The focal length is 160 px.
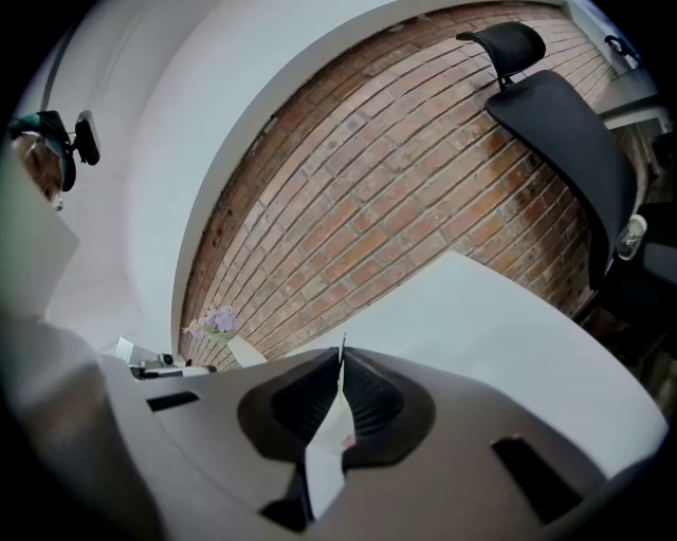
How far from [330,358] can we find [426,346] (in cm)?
21.2

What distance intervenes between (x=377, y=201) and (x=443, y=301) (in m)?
0.31

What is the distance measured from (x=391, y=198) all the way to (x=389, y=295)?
285mm

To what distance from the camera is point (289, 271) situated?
56.7 centimetres

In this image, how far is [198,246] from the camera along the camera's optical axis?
0.70m

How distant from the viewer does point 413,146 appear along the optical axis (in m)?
0.35

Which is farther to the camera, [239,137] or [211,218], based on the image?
[211,218]

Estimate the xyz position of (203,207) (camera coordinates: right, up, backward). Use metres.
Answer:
(-0.544, 0.247, -0.497)

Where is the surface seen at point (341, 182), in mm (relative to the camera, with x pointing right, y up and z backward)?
(1, 257, -434)

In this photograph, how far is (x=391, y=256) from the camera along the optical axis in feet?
1.49

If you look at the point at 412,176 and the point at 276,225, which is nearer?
the point at 412,176

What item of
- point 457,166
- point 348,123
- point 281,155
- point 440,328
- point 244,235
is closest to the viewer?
point 440,328

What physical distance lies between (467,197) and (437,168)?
0.11m

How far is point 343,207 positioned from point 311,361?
1.437 ft

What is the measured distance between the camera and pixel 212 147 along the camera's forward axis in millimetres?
357

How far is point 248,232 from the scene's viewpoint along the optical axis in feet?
1.89

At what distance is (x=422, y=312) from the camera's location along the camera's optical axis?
0.30 metres

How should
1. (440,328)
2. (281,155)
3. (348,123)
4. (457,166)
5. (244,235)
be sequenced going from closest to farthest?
(440,328) < (457,166) < (348,123) < (281,155) < (244,235)

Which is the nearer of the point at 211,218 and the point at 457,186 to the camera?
the point at 457,186

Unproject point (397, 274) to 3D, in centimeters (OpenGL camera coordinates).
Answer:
(16.9, -1.3, -46.5)

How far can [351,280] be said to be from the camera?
510 mm

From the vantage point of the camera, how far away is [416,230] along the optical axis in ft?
1.37

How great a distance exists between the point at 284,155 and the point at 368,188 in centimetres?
31.0
